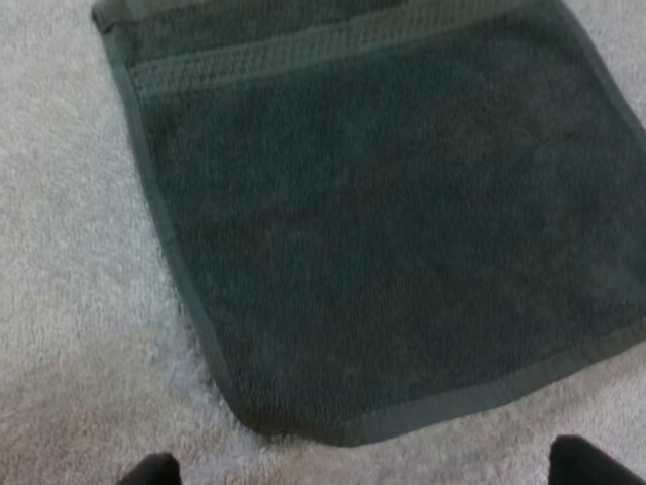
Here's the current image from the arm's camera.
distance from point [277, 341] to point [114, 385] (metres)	0.07
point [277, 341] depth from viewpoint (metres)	0.29
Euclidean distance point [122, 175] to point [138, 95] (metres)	0.04
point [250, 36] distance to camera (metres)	0.34
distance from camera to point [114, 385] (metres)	0.28
